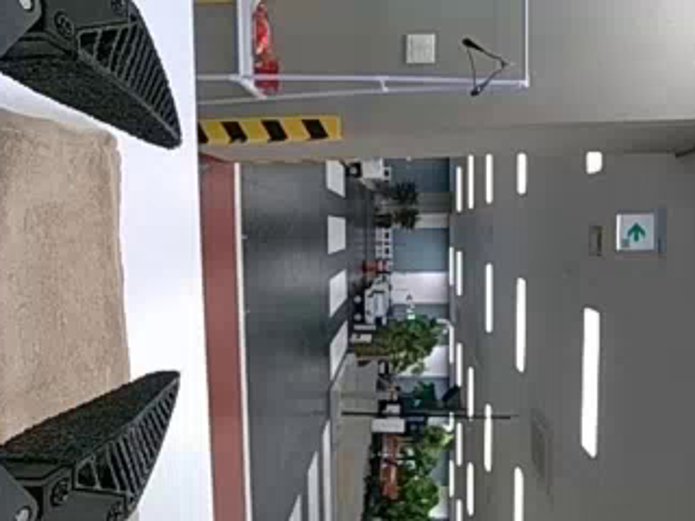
Q: camera to the point at (224, 233) distance pls
[feet]
A: 10.0
Q: Which one is farther, camera-wise: the point at (483, 57) or the point at (567, 463)?
A: point at (567, 463)
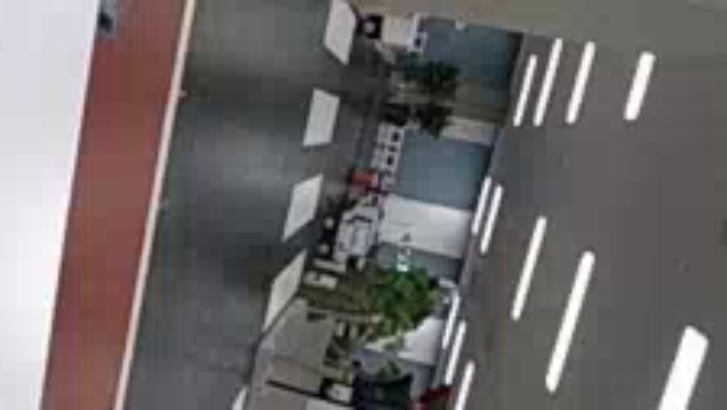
Q: camera to the point at (599, 292) distance pls
[feet]
A: 19.4
Q: Which one is farther, camera-wise: the point at (570, 33) or the point at (570, 389)?
A: point at (570, 389)
